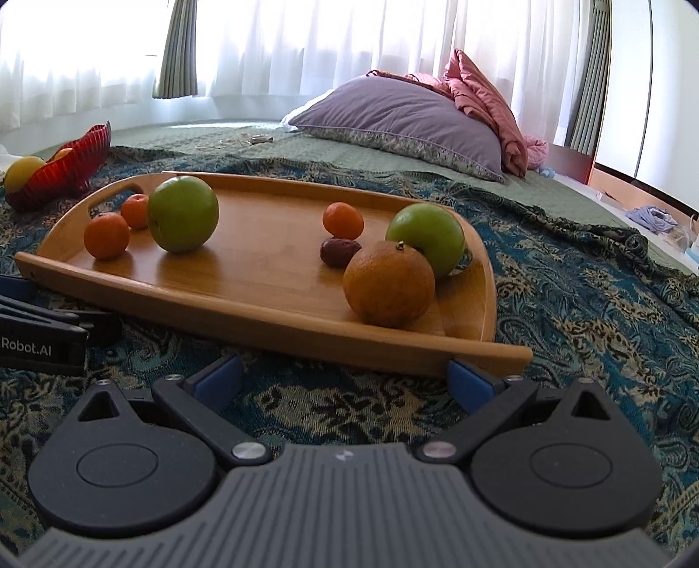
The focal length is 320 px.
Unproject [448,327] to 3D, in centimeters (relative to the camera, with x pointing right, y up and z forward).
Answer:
(6.4, -3.0, 19.2)

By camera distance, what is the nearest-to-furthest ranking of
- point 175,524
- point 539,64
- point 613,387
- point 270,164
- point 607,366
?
point 175,524, point 613,387, point 607,366, point 270,164, point 539,64

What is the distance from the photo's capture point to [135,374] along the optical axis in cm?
13.7

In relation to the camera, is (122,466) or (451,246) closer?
(122,466)

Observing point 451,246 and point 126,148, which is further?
point 126,148

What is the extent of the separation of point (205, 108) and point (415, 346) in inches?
75.30

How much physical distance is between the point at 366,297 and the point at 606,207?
1.127 m

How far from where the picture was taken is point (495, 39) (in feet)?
3.872

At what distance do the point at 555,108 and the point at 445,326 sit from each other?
177.9 centimetres

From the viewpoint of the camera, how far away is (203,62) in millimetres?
1379

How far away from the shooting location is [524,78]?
1.238 m

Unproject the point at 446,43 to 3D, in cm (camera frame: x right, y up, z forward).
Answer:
(49.4, 114.7, 123.0)

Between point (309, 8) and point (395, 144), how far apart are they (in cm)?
112.3

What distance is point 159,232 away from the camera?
0.210 m

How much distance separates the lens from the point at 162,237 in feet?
0.693

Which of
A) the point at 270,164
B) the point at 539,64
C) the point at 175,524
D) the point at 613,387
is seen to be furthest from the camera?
the point at 539,64

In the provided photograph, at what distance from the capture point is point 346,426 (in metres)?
0.134

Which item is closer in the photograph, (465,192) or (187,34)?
(465,192)

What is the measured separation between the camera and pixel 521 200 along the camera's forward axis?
0.619 metres

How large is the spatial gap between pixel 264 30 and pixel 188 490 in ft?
6.184

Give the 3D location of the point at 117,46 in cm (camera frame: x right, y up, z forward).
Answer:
(-105.6, 107.9, 92.9)

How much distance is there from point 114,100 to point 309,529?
1718 mm

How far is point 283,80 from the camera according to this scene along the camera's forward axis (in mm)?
1449
